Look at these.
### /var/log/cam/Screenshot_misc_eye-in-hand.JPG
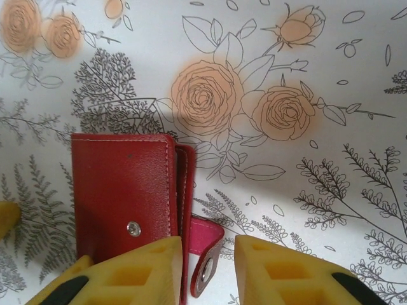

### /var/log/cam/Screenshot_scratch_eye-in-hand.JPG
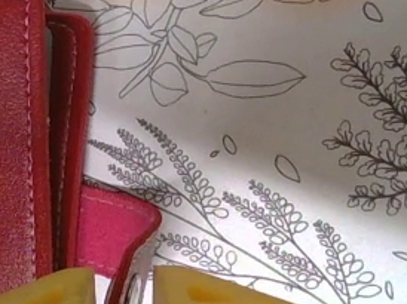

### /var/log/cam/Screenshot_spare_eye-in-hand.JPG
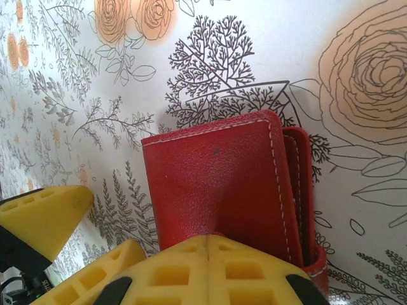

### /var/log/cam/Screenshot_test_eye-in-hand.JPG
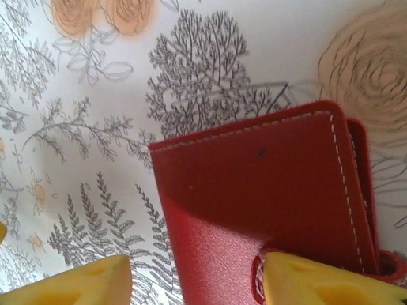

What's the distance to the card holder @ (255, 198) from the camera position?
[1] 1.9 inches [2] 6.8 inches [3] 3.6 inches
3

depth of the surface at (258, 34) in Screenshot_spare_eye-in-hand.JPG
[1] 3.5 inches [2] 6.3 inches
1

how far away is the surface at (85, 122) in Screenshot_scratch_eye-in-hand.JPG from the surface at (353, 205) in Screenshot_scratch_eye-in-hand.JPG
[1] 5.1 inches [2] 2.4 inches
2

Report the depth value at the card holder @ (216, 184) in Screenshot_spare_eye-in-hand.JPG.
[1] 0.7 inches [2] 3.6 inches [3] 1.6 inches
2

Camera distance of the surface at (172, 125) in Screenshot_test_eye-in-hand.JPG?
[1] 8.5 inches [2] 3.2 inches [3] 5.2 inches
3

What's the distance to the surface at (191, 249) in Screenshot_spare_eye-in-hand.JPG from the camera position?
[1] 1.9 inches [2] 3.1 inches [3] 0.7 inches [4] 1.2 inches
2

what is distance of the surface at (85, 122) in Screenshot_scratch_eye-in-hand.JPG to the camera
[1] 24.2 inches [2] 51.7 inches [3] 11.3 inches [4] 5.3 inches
4

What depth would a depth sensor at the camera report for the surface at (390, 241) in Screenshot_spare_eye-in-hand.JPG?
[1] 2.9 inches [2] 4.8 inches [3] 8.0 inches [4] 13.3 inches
1

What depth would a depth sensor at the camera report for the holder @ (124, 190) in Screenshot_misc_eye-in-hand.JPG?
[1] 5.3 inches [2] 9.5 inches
1

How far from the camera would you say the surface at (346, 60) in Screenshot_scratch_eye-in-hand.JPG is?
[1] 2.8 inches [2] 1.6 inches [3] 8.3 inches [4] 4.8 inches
4

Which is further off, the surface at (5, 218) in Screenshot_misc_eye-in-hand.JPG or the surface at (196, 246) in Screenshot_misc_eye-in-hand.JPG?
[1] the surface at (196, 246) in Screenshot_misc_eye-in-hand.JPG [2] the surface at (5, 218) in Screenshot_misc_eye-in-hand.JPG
2

